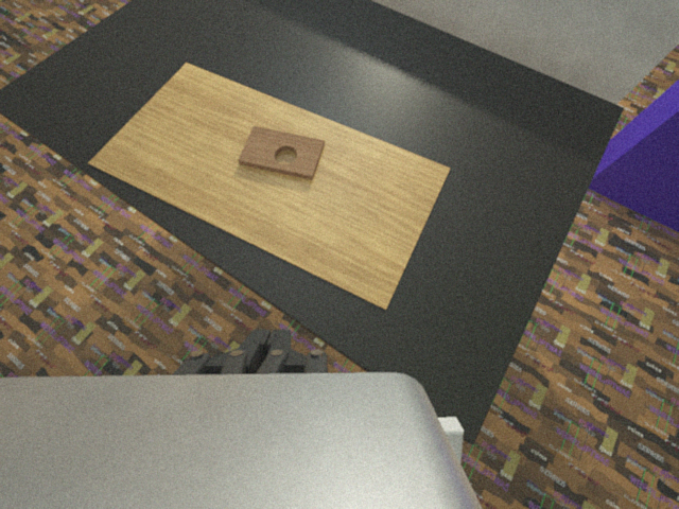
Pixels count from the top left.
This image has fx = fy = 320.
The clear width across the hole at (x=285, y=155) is 3.5 cm.
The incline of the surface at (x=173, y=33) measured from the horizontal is 0°.
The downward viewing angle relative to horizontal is 68°.
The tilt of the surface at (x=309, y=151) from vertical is 90°.
